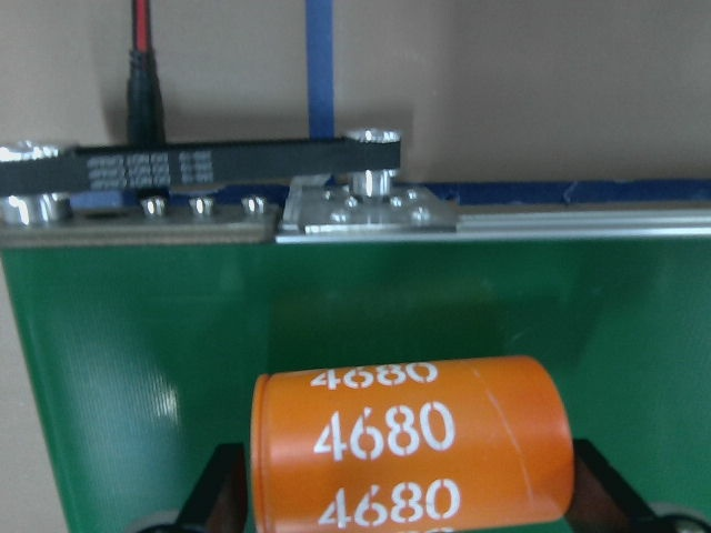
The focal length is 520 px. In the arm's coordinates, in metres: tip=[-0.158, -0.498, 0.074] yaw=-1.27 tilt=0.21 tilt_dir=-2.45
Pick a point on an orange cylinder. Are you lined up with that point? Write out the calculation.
Orange cylinder: pixel (440, 444)
Going straight down, the gripper lands at: (398, 453)
Error right in the picture ~ 0.007 m
Error up in the picture ~ 0.022 m
Picture right, in the arm's axes = (cos(yaw), sin(yaw)) = (cos(-1.27), sin(-1.27)) = (0.296, -0.955)
Picture up, in the arm's axes = (-sin(yaw), cos(yaw)) = (0.955, 0.296)
Move = error right * picture right + error up * picture up = 0.007 * (0.296, -0.955) + 0.022 * (0.955, 0.296) = (0.023, 0.000) m
Target = tip + move = (-0.158, -0.498) + (0.023, 0.000) = (-0.135, -0.498) m
Distance to move = sqrt(0.023**2 + 0.000**2) = 0.023 m
Lined up (within 0.02 m)? 0.023 >= 0.02, so no
